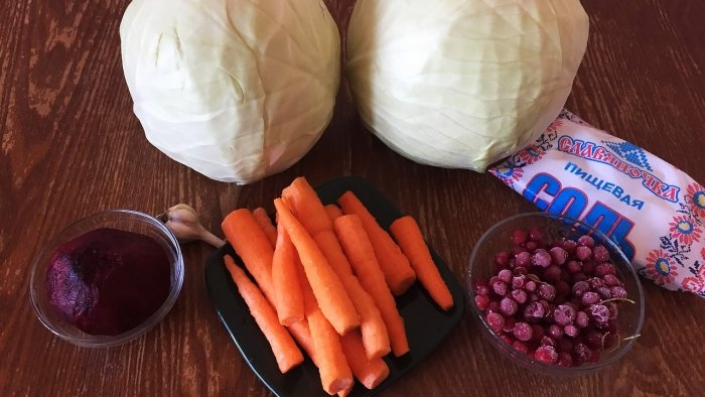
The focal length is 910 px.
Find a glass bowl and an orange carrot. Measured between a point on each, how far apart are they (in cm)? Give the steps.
Glass bowl: pixel (551, 235), depth: about 78.7 cm
Orange carrot: pixel (372, 277), depth: about 73.5 cm
Gap in the image plane: about 16.0 cm
Depth gap = 78.7 - 73.5 = 5.2 cm
Distance = sqrt(gap in the image plane^2 + depth gap^2) = sqrt(16.0^2 + 5.2^2) = 16.8 cm
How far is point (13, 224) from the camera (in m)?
0.78
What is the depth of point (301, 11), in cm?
72.4
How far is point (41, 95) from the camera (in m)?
0.86
